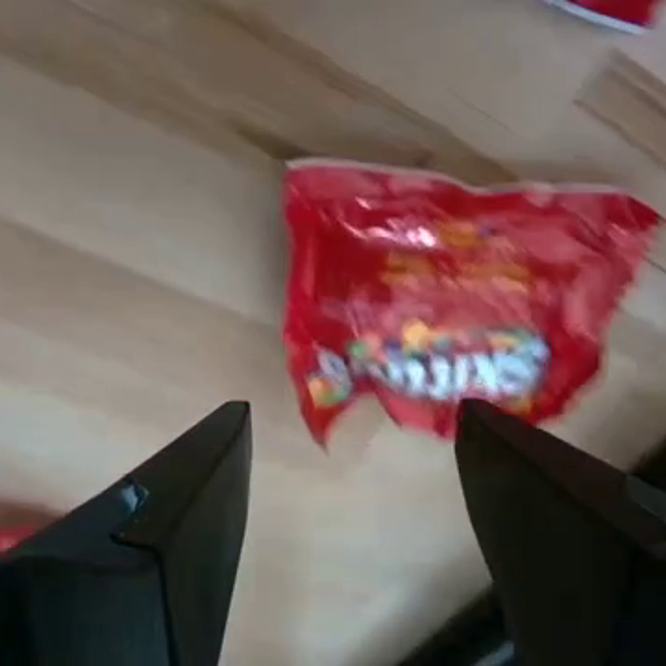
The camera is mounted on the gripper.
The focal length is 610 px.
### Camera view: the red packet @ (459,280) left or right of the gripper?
right

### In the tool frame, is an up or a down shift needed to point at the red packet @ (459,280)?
up

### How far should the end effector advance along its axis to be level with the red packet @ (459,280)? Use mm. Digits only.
29

